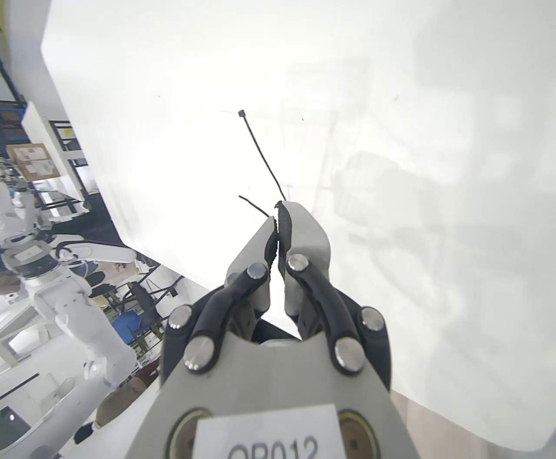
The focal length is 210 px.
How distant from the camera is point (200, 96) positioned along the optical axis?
9.43 inches

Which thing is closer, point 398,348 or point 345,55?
point 345,55

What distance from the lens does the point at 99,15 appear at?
0.961ft

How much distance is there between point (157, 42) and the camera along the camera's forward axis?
0.246 metres

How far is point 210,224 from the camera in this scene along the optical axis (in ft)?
1.083

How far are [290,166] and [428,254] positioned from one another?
5.62 inches

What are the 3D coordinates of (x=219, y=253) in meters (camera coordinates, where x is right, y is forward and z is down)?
(-0.109, 0.346, 0.063)

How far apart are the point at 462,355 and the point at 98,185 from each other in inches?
35.69

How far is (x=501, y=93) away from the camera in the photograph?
109 millimetres

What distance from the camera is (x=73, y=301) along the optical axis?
519mm

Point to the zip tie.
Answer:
(259,150)

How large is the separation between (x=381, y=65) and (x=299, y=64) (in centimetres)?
6.4

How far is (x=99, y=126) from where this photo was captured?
17.80 inches

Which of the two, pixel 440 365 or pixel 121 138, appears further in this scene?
pixel 121 138

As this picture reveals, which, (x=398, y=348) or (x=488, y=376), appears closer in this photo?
(x=488, y=376)

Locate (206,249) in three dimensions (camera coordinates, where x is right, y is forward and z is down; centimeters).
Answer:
(-14.2, 37.0, 6.0)

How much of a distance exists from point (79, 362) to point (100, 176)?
619.9cm

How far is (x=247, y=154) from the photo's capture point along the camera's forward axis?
23.0cm
